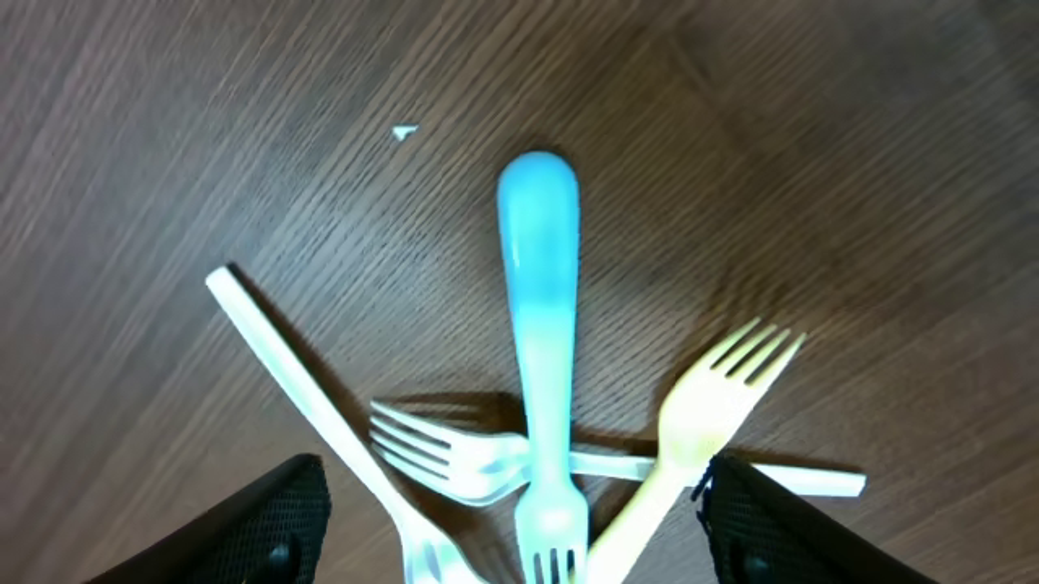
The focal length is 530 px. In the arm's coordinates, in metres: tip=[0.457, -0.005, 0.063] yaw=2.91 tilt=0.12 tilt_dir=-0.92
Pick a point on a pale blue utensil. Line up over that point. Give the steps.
Pale blue utensil: at (539, 292)
Spot straight below the gripper: (537, 331)
Offset right in the picture ≈ 0.001 m
Offset up in the picture ≈ 0.013 m
Picture right, in the arm's axes = (cos(yaw), sin(yaw)) = (cos(2.91), sin(2.91)) = (-0.973, 0.230)
Picture up, in the arm's axes = (-sin(yaw), cos(yaw)) = (-0.230, -0.973)
Move = offset right × picture right + offset up × picture up = 0.001 × (-0.973, 0.230) + 0.013 × (-0.230, -0.973) = (-0.004, -0.012) m
Target = tip + move = (0.457, -0.005) + (-0.004, -0.012) = (0.453, -0.017) m
Distance to move = √((-0.004)² + (-0.012)²) = 0.013 m
Lined up before moving (within 0.02 m)? 0.013 < 0.02, so yes
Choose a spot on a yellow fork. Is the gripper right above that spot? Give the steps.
Yellow fork: at (723, 398)
Spot straight below the gripper: (537, 331)
Offset right in the picture ≈ 0.057 m
Offset up in the picture ≈ -0.021 m
Picture right, in the arm's axes = (cos(yaw), sin(yaw)) = (cos(2.91), sin(2.91)) = (-0.973, 0.230)
Picture up, in the arm's axes = (-sin(yaw), cos(yaw)) = (-0.230, -0.973)
Move = offset right × picture right + offset up × picture up = 0.057 × (-0.973, 0.230) + (-0.021) × (-0.230, -0.973) = (-0.051, 0.034) m
Target = tip + move = (0.457, -0.005) + (-0.051, 0.034) = (0.406, 0.029) m
Distance to move = √((-0.051)² + 0.034²) = 0.061 m
Lined up (within 0.02 m)? 0.061 ≥ 0.02, so no
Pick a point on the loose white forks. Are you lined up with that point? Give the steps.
Loose white forks: at (440, 455)
Spot straight below the gripper: (537, 331)
Offset right in the picture ≈ -0.029 m
Offset up in the picture ≈ -0.043 m
Picture right, in the arm's axes = (cos(yaw), sin(yaw)) = (cos(2.91), sin(2.91)) = (-0.973, 0.230)
Picture up, in the arm's axes = (-sin(yaw), cos(yaw)) = (-0.230, -0.973)
Move = offset right × picture right + offset up × picture up = -0.029 × (-0.973, 0.230) + (-0.043) × (-0.230, -0.973) = (0.038, 0.035) m
Target = tip + move = (0.457, -0.005) + (0.038, 0.035) = (0.495, 0.030) m
Distance to move = √(0.038² + 0.035²) = 0.052 m
Lined up (within 0.02 m)? 0.052 ≥ 0.02, so no
